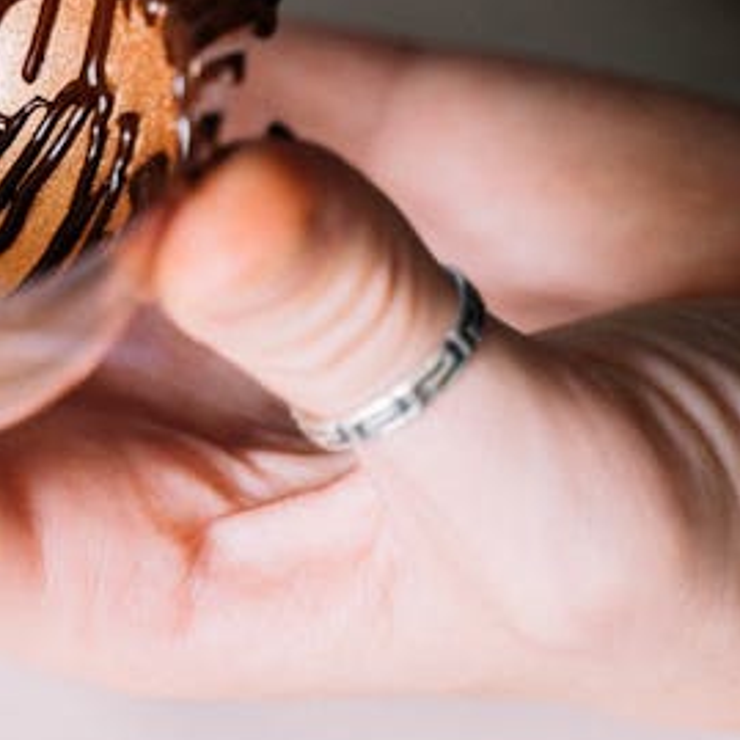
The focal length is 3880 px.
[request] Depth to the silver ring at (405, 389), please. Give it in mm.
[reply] roughly 351 millimeters
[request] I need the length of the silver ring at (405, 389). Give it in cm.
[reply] roughly 1.9 centimeters
